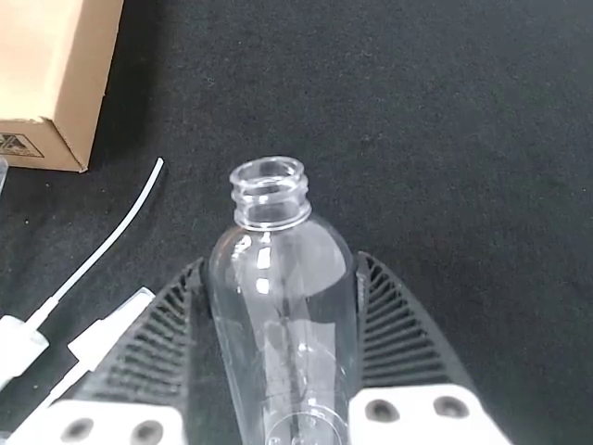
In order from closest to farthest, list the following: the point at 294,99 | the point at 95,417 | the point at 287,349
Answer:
the point at 95,417 → the point at 287,349 → the point at 294,99

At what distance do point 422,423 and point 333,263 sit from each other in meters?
0.052

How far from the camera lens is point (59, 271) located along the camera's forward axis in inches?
8.25

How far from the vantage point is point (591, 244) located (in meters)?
0.254

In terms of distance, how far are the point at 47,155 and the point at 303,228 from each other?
0.524 ft

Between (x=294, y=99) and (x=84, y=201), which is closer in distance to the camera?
(x=84, y=201)

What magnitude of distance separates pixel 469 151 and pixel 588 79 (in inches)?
4.80

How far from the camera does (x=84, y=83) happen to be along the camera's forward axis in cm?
21.7

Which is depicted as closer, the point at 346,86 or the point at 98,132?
the point at 98,132

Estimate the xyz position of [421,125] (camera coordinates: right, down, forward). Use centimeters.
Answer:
(8.2, -5.8, 26.8)

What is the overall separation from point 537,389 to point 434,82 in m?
0.193

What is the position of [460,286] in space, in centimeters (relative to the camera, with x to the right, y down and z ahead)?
(9.3, 3.8, 23.3)

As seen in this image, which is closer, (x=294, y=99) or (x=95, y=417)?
(x=95, y=417)

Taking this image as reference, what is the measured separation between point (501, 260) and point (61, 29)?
25.9 cm

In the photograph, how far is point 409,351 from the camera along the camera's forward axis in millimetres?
96

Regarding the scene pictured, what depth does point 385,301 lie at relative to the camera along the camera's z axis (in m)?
0.111

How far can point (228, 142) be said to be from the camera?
0.808ft

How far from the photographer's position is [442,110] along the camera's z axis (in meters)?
0.275

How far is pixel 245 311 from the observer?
12.0cm

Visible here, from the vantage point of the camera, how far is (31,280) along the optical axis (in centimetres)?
20.6

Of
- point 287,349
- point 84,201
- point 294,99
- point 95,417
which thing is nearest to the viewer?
point 95,417

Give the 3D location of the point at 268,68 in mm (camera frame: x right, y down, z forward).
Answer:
(-15, -95, 269)

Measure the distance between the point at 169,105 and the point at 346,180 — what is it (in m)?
0.114
